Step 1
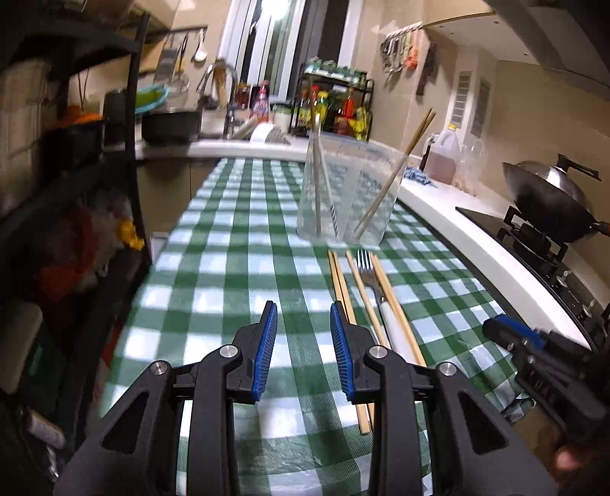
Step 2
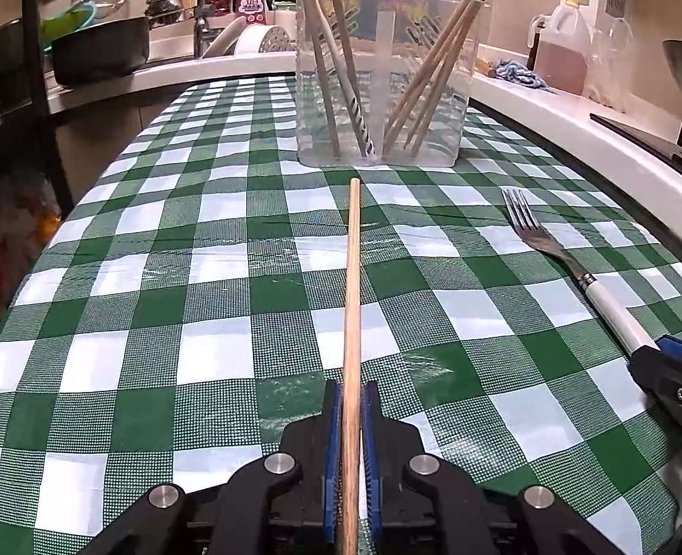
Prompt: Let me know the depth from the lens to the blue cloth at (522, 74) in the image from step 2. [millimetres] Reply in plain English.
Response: 542 millimetres.

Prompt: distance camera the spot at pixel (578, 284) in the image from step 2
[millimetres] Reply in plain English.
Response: The camera is 187 millimetres from the spot at pixel (578, 284) in the image from step 2.

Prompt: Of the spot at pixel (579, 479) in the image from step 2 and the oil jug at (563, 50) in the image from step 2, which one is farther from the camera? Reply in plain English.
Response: That's the oil jug at (563, 50) in the image from step 2.

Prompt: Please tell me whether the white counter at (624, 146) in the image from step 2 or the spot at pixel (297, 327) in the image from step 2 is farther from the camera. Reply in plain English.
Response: I think the white counter at (624, 146) in the image from step 2.

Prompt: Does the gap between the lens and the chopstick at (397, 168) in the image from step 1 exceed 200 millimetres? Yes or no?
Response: yes

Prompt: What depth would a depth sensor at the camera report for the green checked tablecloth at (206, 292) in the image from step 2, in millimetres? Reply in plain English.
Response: It's roughly 169 millimetres from the lens.

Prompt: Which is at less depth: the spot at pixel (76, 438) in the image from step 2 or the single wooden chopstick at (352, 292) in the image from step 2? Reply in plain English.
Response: Pretty sure it's the spot at pixel (76, 438) in the image from step 2.

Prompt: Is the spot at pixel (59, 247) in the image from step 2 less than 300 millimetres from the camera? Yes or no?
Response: yes

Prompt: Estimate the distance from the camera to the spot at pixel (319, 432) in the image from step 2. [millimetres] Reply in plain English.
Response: Approximately 92 millimetres.

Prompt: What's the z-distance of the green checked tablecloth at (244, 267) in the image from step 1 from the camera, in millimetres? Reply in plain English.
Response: About 268 millimetres from the camera.

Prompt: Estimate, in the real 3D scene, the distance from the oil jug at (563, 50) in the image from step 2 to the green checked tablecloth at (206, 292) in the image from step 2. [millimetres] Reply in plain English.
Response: Looks like 887 millimetres.

